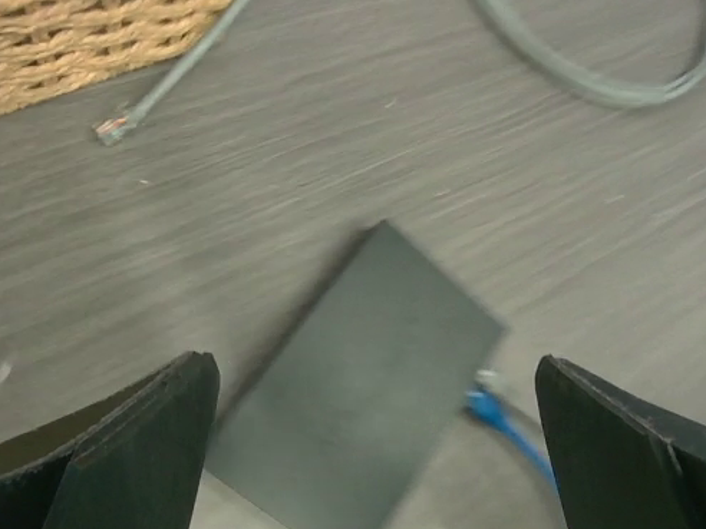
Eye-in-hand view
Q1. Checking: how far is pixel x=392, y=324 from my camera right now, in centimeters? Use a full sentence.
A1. The estimated depth of pixel x=392, y=324 from the camera is 29.9 cm.

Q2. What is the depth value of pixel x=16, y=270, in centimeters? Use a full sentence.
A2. Pixel x=16, y=270 sits 27.0 cm from the camera.

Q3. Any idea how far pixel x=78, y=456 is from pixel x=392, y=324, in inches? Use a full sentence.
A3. Pixel x=392, y=324 lies at a distance from pixel x=78, y=456 of about 8.9 in.

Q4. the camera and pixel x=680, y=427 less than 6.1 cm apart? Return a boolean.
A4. False

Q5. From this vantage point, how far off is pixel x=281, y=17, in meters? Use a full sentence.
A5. The z-distance from the camera to pixel x=281, y=17 is 0.341 m.

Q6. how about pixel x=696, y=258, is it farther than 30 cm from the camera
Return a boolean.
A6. True

